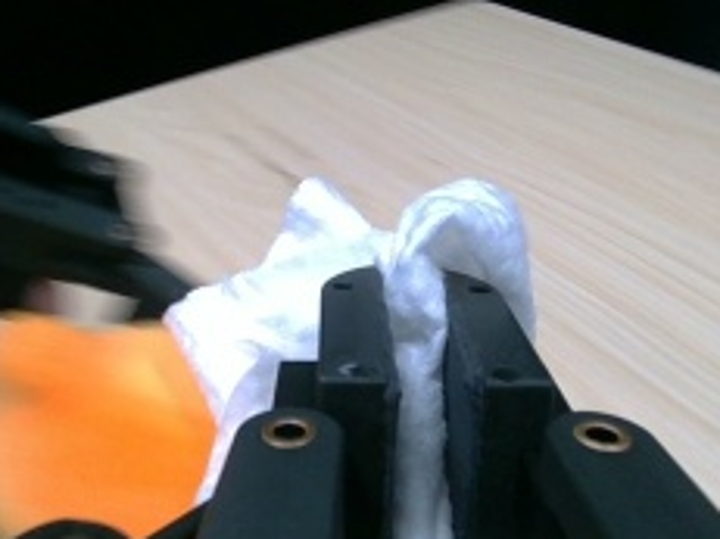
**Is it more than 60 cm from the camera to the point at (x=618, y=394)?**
no

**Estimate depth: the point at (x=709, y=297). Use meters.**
0.314 m

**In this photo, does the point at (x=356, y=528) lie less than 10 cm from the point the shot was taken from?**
yes

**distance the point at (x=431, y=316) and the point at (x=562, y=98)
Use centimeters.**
43.8 cm

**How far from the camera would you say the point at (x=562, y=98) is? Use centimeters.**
49.1 cm

